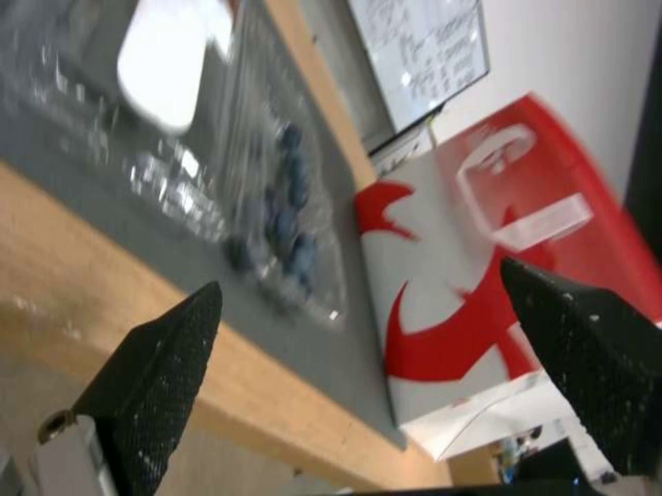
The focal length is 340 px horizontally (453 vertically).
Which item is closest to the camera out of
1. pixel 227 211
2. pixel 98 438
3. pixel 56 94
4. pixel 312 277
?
pixel 98 438

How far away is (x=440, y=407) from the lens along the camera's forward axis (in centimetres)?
36.4

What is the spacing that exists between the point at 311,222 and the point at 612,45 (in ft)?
12.571

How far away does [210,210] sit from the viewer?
17.4 cm

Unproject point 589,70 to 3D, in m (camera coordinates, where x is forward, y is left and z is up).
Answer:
(3.012, -2.348, 1.246)

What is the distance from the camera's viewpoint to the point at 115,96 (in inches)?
5.59

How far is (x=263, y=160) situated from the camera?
0.822 feet

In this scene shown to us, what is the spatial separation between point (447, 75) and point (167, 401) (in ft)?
10.478

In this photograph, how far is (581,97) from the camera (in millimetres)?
3186

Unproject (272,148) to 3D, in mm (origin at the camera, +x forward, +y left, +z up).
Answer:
(273, 47, 64)

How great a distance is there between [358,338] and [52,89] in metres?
0.277

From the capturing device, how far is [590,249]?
0.334 m

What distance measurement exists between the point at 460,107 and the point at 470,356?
3153mm

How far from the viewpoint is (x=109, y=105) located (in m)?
0.137

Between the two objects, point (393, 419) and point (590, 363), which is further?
point (393, 419)

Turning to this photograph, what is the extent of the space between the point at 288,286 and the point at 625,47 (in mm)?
4001

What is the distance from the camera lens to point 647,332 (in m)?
0.074

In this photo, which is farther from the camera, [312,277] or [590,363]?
[312,277]

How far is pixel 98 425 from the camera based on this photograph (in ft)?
0.214

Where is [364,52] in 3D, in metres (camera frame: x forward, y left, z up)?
(2.806, -0.288, 1.261)

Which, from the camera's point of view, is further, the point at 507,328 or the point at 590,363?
the point at 507,328

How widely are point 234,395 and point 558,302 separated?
12.7cm

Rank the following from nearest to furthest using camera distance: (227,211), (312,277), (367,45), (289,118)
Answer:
(227,211) < (312,277) < (289,118) < (367,45)
